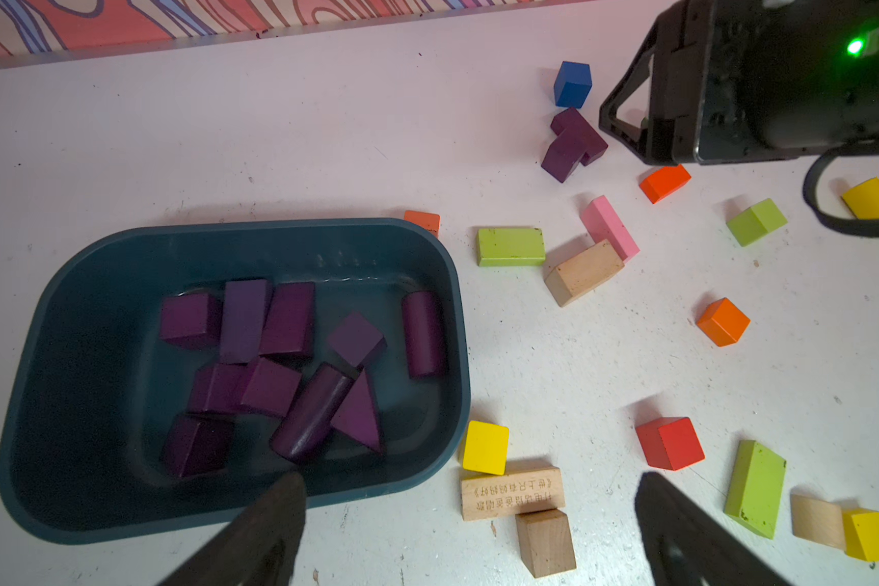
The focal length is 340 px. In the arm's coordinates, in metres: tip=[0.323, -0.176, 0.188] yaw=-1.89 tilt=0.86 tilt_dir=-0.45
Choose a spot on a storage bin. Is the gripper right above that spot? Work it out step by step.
Storage bin: at (84, 296)
Spot straight below the gripper: (441, 470)
Error right in the image ≈ -0.223 m
Error up in the image ≈ 0.095 m
Image right, in the arm's axes = (cos(yaw), sin(yaw)) = (cos(-1.89), sin(-1.89)) = (-0.314, -0.949)
Image up, in the arm's axes = (-sin(yaw), cos(yaw)) = (0.949, -0.314)
Move = error right * image right + error up * image up = -0.223 * (-0.314, -0.949) + 0.095 * (0.949, -0.314) = (0.160, 0.182) m
Target = tip + move = (0.323, -0.176) + (0.160, 0.182) = (0.483, 0.006) m
Distance to move = sqrt(0.160^2 + 0.182^2) = 0.242 m
Lined up (within 0.02 m)? 0.242 >= 0.02, so no
